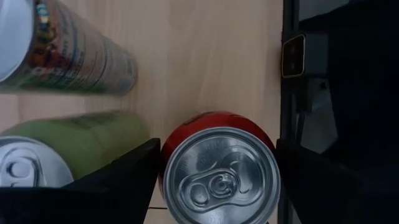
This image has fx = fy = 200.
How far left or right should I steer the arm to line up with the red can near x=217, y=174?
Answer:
left 2 mm
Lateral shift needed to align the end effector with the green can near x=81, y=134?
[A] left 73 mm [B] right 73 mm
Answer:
A
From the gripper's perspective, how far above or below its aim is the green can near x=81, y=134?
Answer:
up 8 mm
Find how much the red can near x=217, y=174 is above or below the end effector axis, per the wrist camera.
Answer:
down 5 mm
